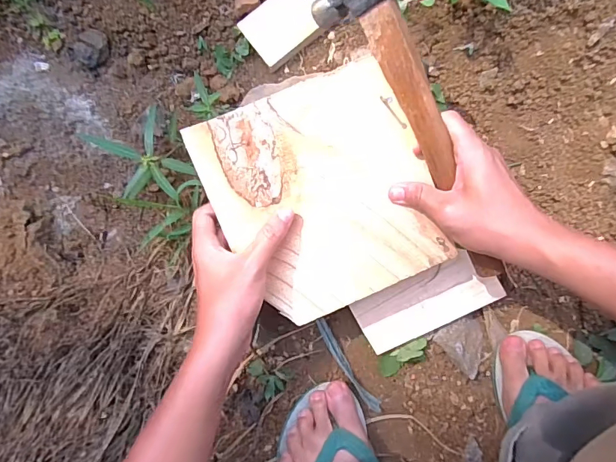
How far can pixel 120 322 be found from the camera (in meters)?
0.479

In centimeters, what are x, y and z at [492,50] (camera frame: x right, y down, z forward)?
(18.6, -18.1, 41.1)

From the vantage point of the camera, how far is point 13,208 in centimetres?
47.2

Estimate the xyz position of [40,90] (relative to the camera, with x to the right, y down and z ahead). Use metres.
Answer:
(-0.304, -0.162, 0.504)

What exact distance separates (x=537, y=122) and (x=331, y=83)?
0.220m

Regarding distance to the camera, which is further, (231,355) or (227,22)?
(227,22)

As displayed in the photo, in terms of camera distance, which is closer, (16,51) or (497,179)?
(497,179)

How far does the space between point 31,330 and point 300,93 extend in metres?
0.355

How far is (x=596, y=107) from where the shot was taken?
16.06 inches

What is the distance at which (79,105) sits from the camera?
511 mm

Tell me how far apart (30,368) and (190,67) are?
0.359 metres

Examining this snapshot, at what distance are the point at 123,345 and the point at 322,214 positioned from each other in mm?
261

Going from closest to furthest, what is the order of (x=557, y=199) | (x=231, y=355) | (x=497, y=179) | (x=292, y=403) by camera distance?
(x=497, y=179), (x=231, y=355), (x=557, y=199), (x=292, y=403)

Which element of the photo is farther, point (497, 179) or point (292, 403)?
point (292, 403)

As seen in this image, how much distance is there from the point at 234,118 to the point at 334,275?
173 millimetres

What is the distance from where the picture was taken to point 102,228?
501 mm

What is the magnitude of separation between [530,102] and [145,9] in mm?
449

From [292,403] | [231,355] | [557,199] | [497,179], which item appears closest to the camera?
[497,179]

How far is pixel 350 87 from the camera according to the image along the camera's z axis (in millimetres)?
372

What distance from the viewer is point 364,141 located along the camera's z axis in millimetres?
381

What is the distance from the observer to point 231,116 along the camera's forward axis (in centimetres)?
38.7

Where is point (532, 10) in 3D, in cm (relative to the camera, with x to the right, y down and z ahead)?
(21.5, -21.0, 38.7)

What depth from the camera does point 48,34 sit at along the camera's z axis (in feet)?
1.669
